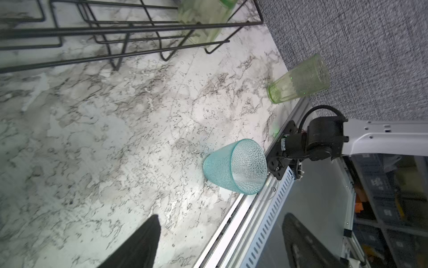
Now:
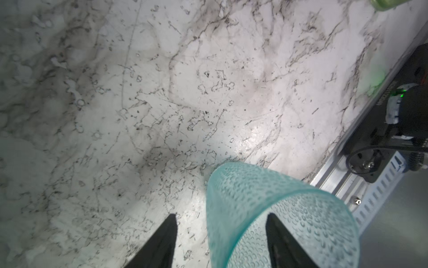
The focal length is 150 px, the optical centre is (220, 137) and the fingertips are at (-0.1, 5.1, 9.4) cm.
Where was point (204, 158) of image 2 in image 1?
[203, 149]
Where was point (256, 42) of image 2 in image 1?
[227, 103]
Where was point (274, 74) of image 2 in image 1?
[234, 118]
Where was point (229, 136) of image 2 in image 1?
[215, 141]
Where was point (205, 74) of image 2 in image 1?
[206, 110]
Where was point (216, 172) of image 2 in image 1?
[208, 157]
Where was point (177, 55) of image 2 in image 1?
[196, 100]
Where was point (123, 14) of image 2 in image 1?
[177, 79]
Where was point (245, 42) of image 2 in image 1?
[223, 102]
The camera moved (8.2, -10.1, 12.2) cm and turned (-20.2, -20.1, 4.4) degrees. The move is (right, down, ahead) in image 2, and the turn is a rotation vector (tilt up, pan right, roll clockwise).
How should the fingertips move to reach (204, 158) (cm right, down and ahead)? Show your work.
Same point in image 1: (203, 149)
Lens distortion: small
With the camera's turn undone = (203, 149) rotated by (20.2, 20.1, -4.4) degrees = (256, 93)
Disparity in y = 93 - 158 = -65 px
Pixels from centre = 93 - 137 = -44 px
Depth = (focal length * move down - pixels from centre * move ahead) / disparity = (150 * (-10.1) - (-44) * 12.2) / (-65) = (-1515 - (-536.8)) / (-65) = -978.2 / (-65) = 15.0 cm
Right of the camera ≈ -1.5 cm
Down from the camera ≈ 2.0 cm
Offset = (right, down, depth) - fingertips = (-1.5, 2.0, 15.0) - (-0.1, 5.1, 9.4) = (-1.4, -3.1, 5.6) cm
Between the fingers? no
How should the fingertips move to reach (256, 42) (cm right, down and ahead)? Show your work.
Same point in image 1: (227, 103)
Lens distortion: small
With the camera's turn undone = (227, 103) rotated by (20.2, 20.1, -4.4) degrees = (284, 30)
Disparity in x = 284 - 256 = 28 px
Pixels from centre = 284 - 220 = 64 px
Depth = (focal length * move right - pixels from centre * move ahead) / disparity = (150 * 8.2 - 64 * 12.2) / 28 = (1230 - 780.8) / 28 = 449.2 / 28 = 16.0 cm
Right of the camera ≈ 3.9 cm
Down from the camera ≈ -9.5 cm
Offset = (right, down, depth) - fingertips = (3.9, -9.5, 16.0) - (-0.1, 5.1, 9.4) = (4.0, -14.6, 6.6) cm
Between the fingers? no
